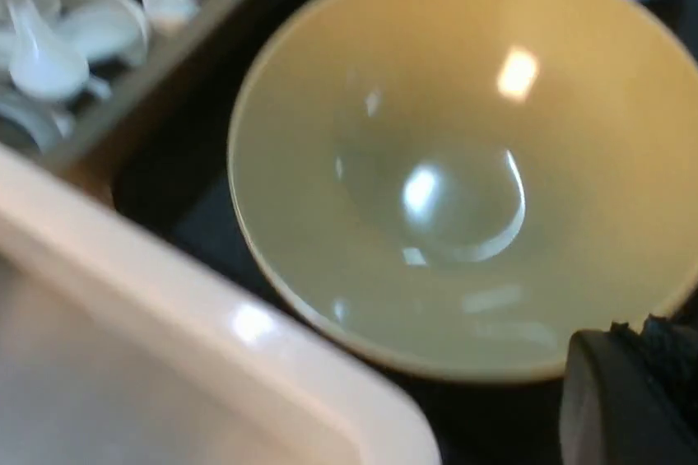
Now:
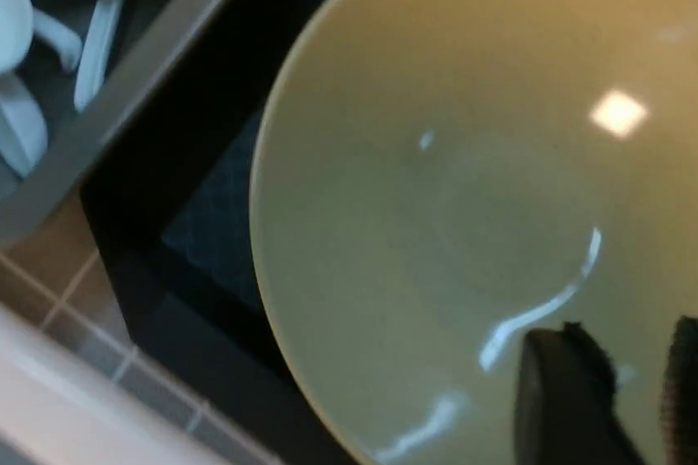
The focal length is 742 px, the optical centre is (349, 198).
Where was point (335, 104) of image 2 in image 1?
[299, 99]
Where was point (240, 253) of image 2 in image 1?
[235, 247]
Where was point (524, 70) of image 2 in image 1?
[458, 93]
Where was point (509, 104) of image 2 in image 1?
[451, 124]
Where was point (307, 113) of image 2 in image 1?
[275, 100]
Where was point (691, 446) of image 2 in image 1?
on the gripper
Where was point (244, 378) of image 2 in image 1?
hidden
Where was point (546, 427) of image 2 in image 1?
on the gripper
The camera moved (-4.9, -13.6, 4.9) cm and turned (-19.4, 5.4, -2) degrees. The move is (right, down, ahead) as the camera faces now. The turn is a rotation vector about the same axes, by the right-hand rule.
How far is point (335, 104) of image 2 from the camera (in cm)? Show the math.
In image 1: (299, 99)
Lens distortion: small
Corrected for the turn = (299, 99) rotated by (19.4, -5.4, 2) degrees = (226, -186)
Disparity in y = -186 - 104 = -290 px
Pixels from centre = -186 - 198 = -384 px
Depth = (focal length · move down - pixels from centre · move ahead) / disparity = (742 · (-13.6) - (-384) · 4.9) / (-290) = (-10091.2 - (-1881.6)) / (-290) = -8209.6 / (-290) = 28.3 cm
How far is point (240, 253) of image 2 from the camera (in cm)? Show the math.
In image 1: (235, 247)
Lens distortion: small
Corrected for the turn = (235, 247) rotated by (19.4, -5.4, 2) degrees = (159, -17)
Disparity in y = -17 - 253 = -270 px
Pixels from centre = -17 - 198 = -215 px
Depth = (focal length · move down - pixels from centre · move ahead) / disparity = (742 · (-13.6) - (-215) · 4.9) / (-270) = (-10091.2 - (-1053.5)) / (-270) = -9037.7 / (-270) = 33.5 cm
